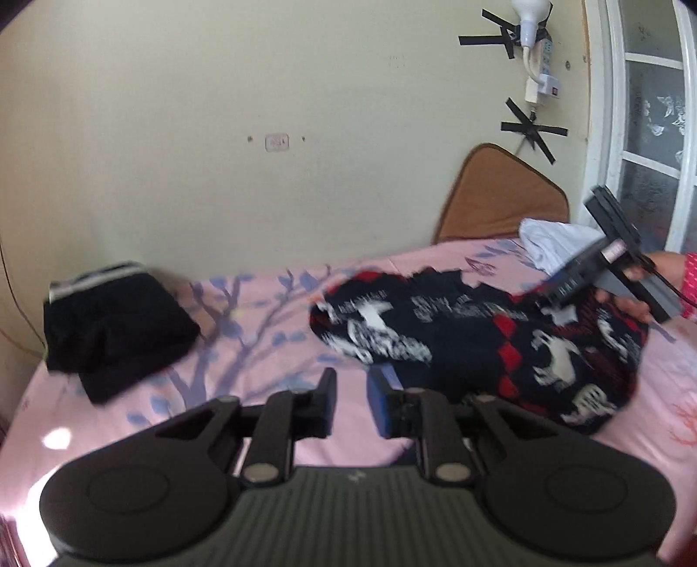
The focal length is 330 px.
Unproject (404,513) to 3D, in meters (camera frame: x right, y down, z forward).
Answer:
(0.008, 0.038, 0.048)

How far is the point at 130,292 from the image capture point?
307 millimetres

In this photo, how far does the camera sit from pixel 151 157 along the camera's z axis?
322 millimetres

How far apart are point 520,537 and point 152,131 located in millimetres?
465

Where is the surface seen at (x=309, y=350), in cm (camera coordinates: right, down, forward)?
(-4.8, 5.0, 31.6)

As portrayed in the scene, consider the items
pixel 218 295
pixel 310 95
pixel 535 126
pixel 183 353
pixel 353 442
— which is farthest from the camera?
pixel 535 126

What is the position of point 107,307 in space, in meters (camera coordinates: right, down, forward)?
(-0.283, 0.009, 0.286)

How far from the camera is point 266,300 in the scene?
0.40 metres

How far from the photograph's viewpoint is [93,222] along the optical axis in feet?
1.06

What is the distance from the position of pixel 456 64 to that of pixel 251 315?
481mm

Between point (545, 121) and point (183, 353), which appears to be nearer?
point (183, 353)

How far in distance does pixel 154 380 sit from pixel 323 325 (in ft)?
0.59

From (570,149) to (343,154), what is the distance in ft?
1.77

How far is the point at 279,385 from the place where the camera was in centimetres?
27.1

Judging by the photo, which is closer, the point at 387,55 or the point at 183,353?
the point at 183,353

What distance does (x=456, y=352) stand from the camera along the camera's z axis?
0.24 m

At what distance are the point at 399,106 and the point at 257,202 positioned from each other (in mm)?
243

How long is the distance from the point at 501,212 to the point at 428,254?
0.599 feet

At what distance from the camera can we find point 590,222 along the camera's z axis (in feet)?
2.12

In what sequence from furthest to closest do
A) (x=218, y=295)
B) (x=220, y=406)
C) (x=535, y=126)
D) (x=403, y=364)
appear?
(x=535, y=126) → (x=218, y=295) → (x=403, y=364) → (x=220, y=406)

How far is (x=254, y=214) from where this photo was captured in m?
0.41

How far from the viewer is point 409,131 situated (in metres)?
0.43

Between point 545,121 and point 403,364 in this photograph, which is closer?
point 403,364
